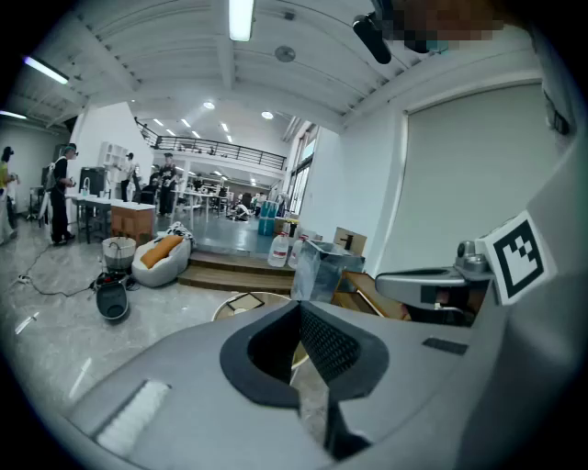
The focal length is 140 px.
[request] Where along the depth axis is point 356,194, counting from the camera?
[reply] Maybe 63.9 inches.
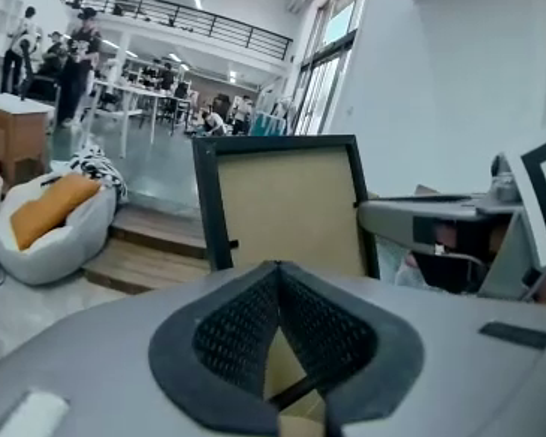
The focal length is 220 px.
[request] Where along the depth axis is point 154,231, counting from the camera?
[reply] Maybe 57.9 inches.
